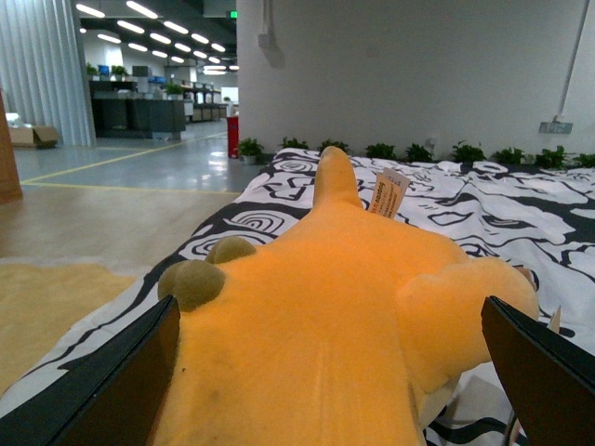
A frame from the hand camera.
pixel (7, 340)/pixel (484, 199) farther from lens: pixel (7, 340)
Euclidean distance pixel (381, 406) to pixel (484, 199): 79.9 centimetres
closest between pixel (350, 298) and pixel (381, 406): pixel (381, 406)
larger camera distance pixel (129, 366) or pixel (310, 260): pixel (310, 260)
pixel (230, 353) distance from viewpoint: 11.1 centimetres
